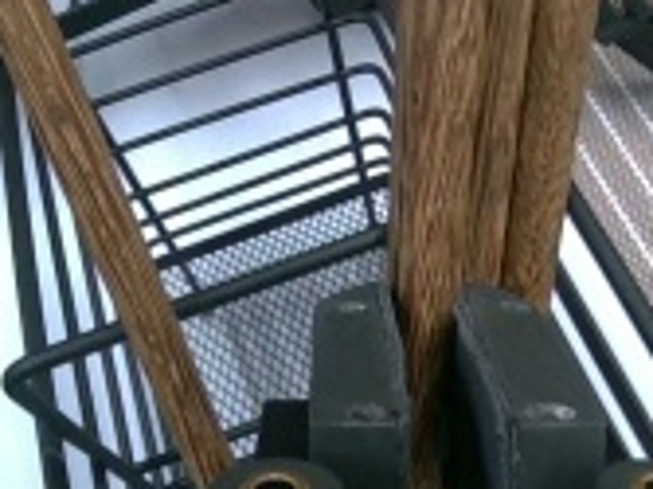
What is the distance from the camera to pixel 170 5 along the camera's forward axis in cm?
36.9

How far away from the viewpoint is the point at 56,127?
0.090 metres

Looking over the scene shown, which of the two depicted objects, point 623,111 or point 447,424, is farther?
point 623,111

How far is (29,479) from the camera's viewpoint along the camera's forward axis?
261 mm

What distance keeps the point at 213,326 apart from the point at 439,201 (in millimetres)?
196

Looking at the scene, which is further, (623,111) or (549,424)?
(623,111)

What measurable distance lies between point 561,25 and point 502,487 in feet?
0.145

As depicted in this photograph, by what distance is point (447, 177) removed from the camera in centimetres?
8.9

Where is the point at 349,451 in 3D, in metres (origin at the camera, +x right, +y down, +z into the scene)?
(0.002, 0.018, 0.075)

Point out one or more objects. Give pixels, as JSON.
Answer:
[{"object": "basket", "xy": [170, 146]}]

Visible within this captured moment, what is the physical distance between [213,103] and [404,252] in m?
0.252

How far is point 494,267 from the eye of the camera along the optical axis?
97 mm

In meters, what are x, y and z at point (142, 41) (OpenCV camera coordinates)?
(-0.075, -0.084, 0.360)

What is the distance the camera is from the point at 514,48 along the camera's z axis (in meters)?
0.085

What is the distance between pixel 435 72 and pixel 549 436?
0.037 m

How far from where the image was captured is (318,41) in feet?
1.125

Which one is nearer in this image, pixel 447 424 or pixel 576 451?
pixel 576 451

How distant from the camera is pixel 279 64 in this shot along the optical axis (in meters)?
0.340
